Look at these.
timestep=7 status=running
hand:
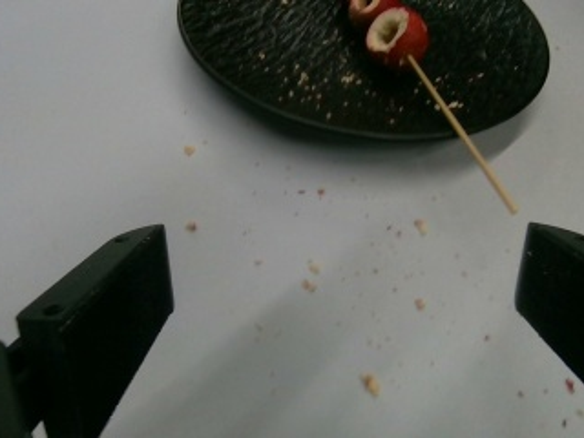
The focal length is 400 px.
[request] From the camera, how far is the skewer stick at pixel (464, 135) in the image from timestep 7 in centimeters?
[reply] 17.2 cm
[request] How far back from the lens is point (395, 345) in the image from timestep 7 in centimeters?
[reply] 14.2 cm
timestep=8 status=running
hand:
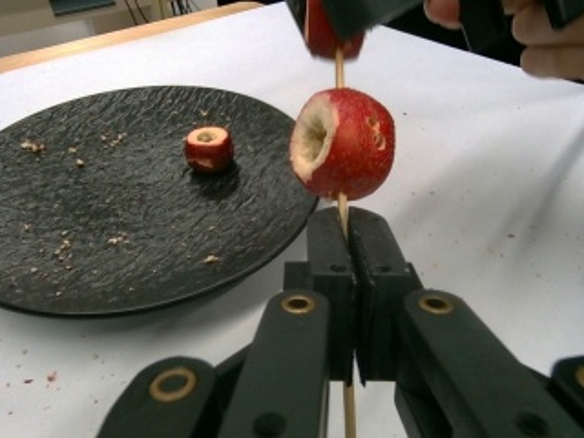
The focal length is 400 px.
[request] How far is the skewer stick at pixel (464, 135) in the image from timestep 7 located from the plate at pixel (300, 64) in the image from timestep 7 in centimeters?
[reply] 9.3 cm
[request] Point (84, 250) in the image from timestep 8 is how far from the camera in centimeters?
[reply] 20.0 cm
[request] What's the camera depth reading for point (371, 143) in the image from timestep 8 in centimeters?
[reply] 8.7 cm
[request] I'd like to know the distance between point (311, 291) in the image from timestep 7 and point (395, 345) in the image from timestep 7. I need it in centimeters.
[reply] 3.7 cm
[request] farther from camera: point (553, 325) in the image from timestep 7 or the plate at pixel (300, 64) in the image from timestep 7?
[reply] the plate at pixel (300, 64) in the image from timestep 7
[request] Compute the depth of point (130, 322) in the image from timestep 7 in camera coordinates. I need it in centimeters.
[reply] 7.7 cm
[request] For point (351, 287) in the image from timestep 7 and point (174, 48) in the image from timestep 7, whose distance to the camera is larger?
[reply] point (174, 48) in the image from timestep 7
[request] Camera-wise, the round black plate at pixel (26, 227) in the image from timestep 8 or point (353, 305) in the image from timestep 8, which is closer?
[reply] point (353, 305) in the image from timestep 8
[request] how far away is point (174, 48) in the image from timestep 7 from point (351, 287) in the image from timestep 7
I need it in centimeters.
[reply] 17.3 cm
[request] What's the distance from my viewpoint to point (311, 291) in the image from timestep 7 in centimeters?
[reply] 15.3 cm
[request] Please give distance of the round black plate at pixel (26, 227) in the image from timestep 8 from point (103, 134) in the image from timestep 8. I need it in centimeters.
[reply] 9.3 cm
